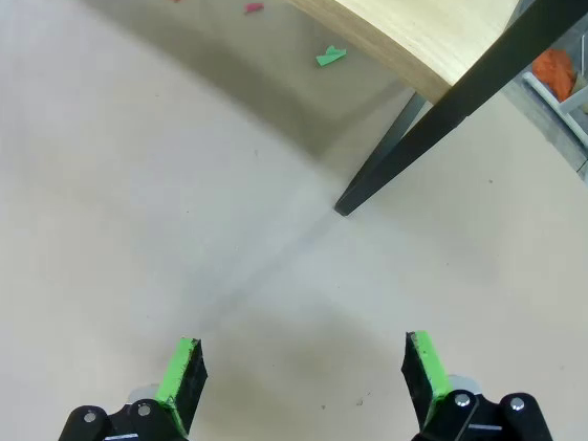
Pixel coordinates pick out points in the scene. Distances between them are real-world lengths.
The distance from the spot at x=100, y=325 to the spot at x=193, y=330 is 67 millimetres.
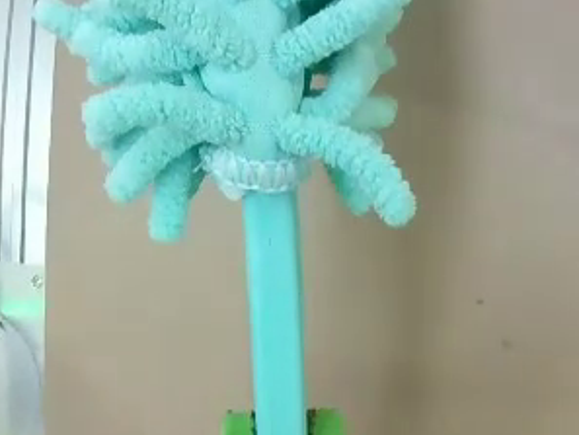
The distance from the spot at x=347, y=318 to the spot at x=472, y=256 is 77 millimetres.
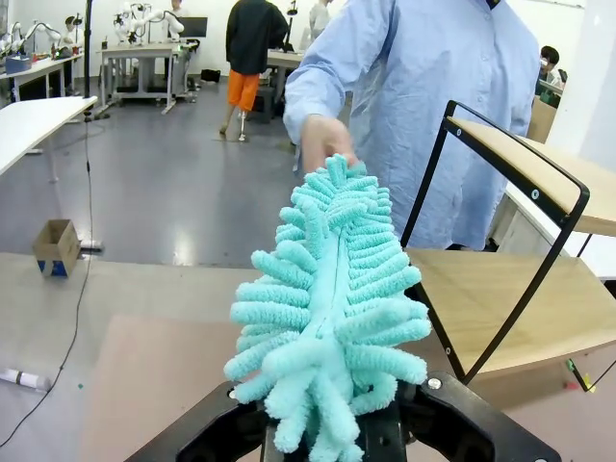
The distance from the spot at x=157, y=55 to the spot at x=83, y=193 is 2219 millimetres.
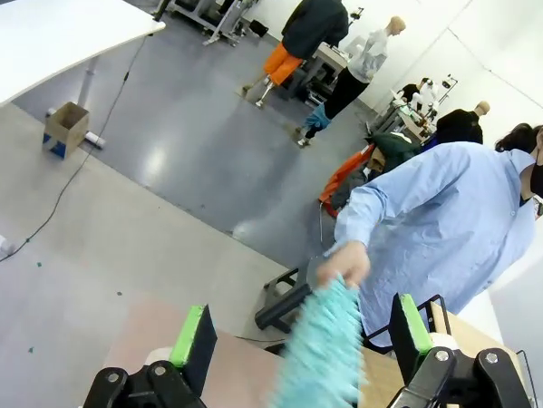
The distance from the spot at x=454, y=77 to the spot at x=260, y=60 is 3248 millimetres.
